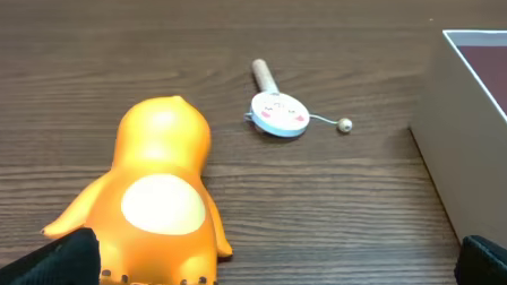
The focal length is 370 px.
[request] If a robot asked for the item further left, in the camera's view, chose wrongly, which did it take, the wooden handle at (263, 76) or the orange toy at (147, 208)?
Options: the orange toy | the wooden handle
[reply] the wooden handle
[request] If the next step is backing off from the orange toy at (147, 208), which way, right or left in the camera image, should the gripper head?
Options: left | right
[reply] right
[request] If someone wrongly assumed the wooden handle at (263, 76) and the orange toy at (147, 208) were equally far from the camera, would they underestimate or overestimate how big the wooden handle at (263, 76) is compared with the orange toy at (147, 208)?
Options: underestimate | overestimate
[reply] underestimate
